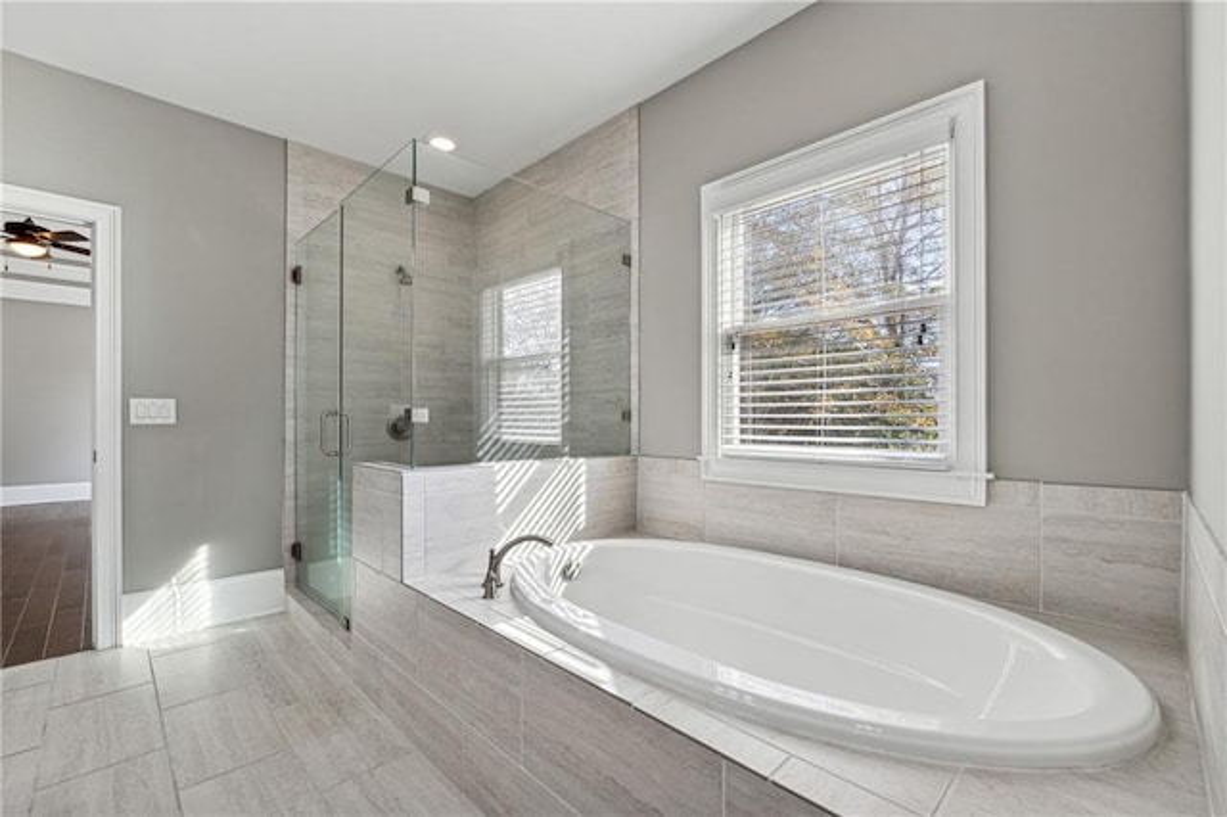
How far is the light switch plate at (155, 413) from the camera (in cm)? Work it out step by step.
Opposite edges: (128, 410), (177, 410)
True size ~ 23.2 cm
Apparent size = 177 - 128 = 49 px
Focal length ~ 570 px
Distance = focal length * true size / apparent size = 570 * 23.2 / 49 = 269.9 cm
